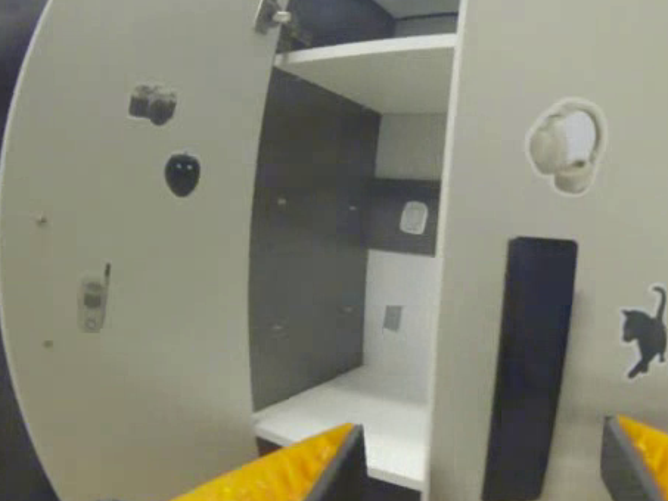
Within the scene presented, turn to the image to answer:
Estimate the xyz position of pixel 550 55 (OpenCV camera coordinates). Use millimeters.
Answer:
(102, -112, 199)

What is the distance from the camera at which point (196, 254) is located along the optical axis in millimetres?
429

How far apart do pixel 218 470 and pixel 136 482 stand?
0.383ft

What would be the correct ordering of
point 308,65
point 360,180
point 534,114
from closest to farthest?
point 534,114, point 308,65, point 360,180

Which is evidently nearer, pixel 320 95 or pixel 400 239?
pixel 320 95

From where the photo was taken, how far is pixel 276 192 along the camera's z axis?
20.73 inches

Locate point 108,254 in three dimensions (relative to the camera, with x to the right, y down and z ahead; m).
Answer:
(-0.184, 0.005, 0.351)

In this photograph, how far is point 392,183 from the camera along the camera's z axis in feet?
2.279

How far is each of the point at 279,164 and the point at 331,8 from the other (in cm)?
23.4

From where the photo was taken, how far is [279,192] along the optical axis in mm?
532

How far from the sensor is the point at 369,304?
2.420 feet

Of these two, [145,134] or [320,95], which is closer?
[145,134]

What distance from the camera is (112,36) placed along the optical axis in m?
0.305

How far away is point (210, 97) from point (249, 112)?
0.176 ft

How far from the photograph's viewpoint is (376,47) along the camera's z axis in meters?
0.409

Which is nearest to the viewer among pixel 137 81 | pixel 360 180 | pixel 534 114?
pixel 534 114

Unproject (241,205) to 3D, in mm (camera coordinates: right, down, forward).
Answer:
(-94, -49, 463)

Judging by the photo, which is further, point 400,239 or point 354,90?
point 400,239

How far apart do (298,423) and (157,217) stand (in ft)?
1.044

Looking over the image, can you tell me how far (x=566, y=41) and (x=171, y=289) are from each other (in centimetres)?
37.2

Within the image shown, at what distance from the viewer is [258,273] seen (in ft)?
1.716

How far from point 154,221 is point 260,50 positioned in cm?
21.4

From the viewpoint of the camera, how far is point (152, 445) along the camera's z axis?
0.393 meters
